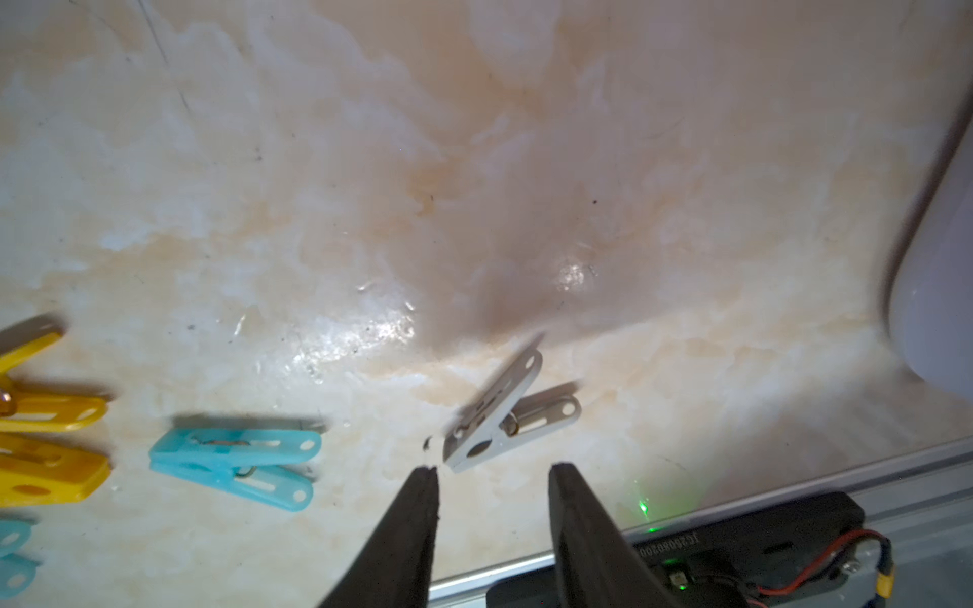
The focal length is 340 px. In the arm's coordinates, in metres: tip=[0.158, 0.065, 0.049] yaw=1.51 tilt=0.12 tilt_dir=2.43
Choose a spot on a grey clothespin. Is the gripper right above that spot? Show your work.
Grey clothespin: pixel (500, 416)
Where the gripper would land: (481, 406)
Gap right in the image ~ 0.007 m
Gap up in the image ~ -0.003 m
Image right, in the arm's axes = (cos(yaw), sin(yaw)) = (cos(1.51), sin(1.51)) = (0.061, 0.998)
Image up, in the arm's axes = (-sin(yaw), cos(yaw)) = (-0.998, 0.061)
Move = gap right * image right + gap up * image up = 0.007 * (0.061, 0.998) + (-0.003) * (-0.998, 0.061) = (0.003, 0.007) m
New position = tip + move = (0.158, 0.065) + (0.003, 0.007) = (0.161, 0.072) m
Distance to move = sqrt(0.003**2 + 0.007**2) = 0.008 m
Lined up (within 0.02 m)? 0.008 < 0.02, so yes
